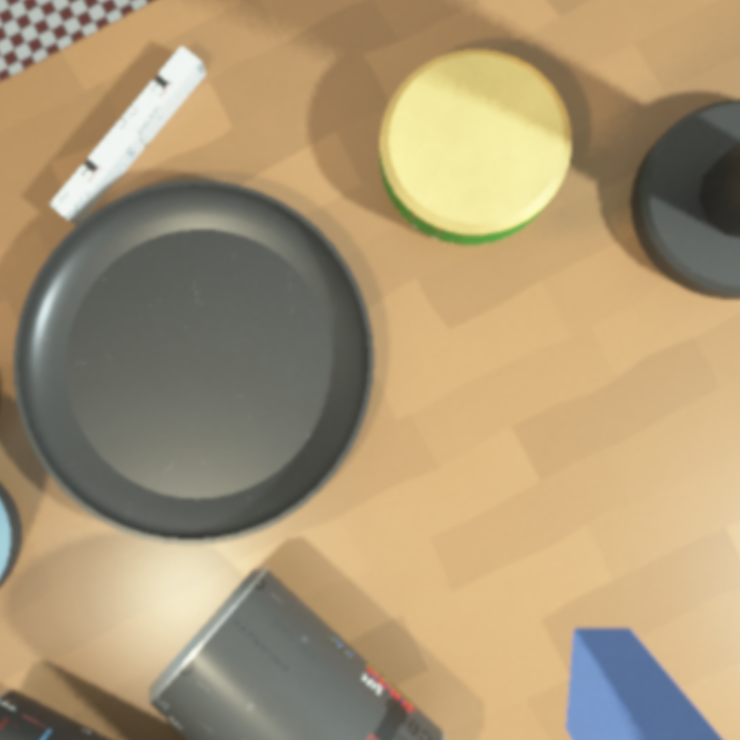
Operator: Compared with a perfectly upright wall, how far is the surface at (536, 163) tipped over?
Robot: 90°
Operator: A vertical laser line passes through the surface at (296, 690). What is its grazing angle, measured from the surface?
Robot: 63°
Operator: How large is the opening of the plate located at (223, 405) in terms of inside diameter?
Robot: 16.6 cm
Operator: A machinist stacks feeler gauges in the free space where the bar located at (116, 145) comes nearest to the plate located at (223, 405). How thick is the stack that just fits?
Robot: 0.7 cm
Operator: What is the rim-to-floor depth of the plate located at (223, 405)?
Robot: 1.6 cm
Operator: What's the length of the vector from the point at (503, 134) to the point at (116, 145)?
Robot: 18.3 cm
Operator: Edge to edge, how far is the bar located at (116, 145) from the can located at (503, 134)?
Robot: 9.5 cm
